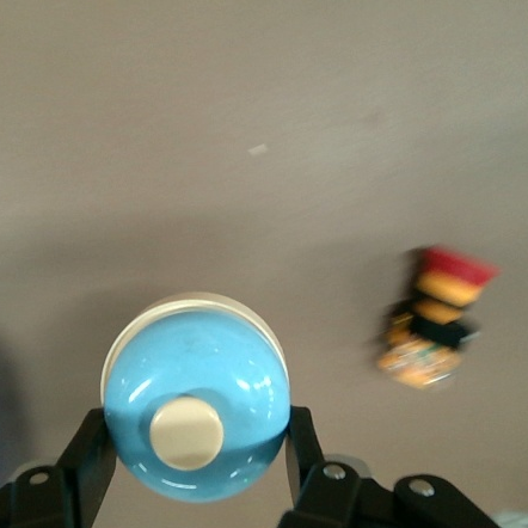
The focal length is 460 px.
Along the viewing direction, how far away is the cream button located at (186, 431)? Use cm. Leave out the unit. 12.5
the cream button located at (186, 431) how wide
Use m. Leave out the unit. 0.020
